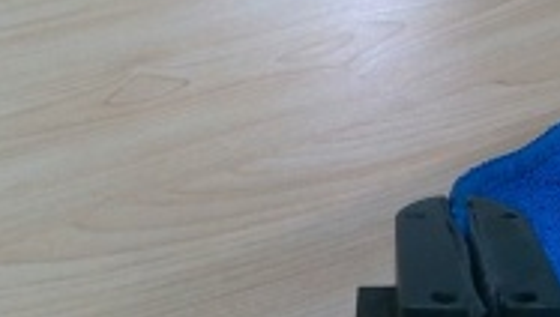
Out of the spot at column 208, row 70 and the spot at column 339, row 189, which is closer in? spot at column 339, row 189
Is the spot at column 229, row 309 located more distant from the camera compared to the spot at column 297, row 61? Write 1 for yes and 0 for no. 0
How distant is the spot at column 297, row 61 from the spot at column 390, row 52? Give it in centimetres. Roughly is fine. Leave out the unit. 4
